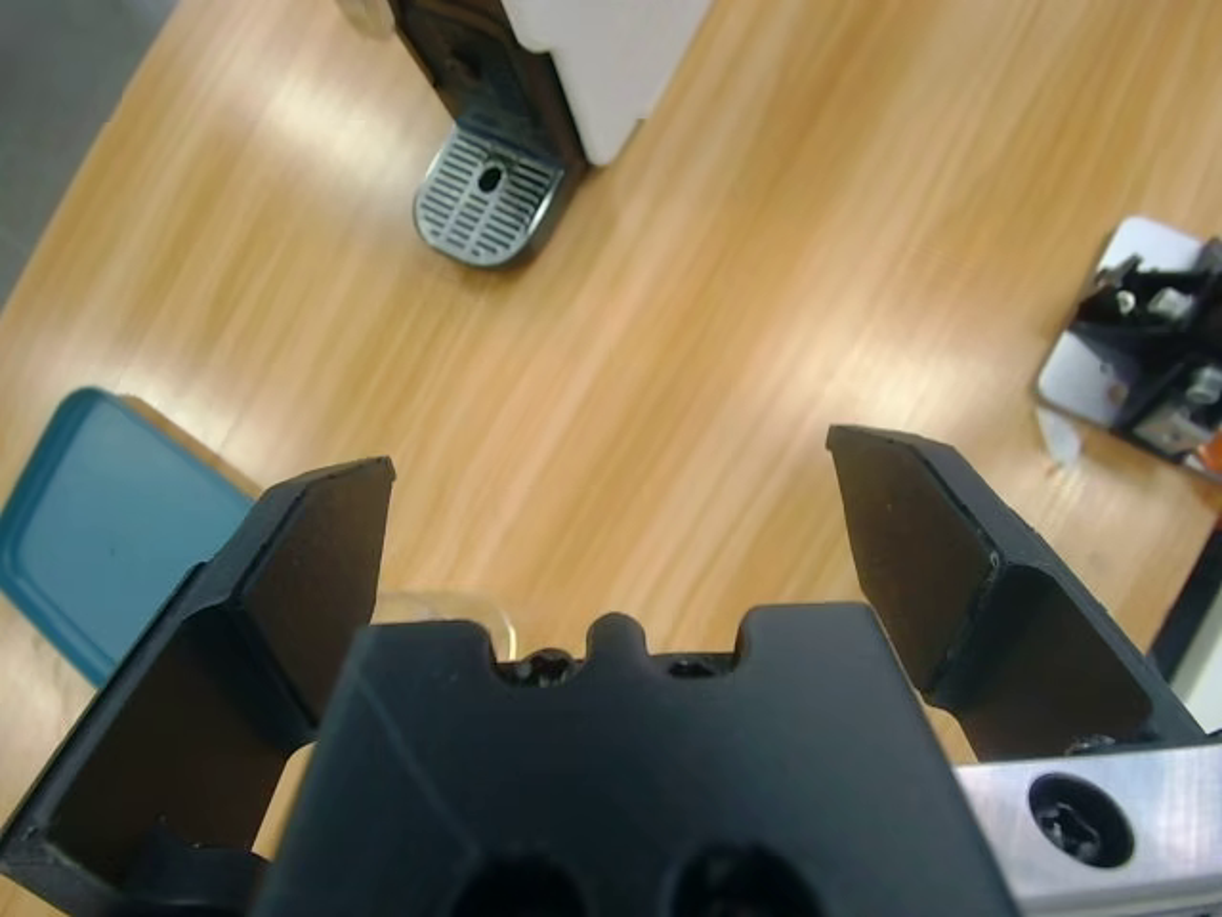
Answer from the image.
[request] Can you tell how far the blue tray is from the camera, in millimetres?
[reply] Somewhere near 401 millimetres.
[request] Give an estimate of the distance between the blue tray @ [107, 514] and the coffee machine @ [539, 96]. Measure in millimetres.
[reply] Approximately 408 millimetres.
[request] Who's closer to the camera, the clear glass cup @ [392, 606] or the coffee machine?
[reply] It's the coffee machine.
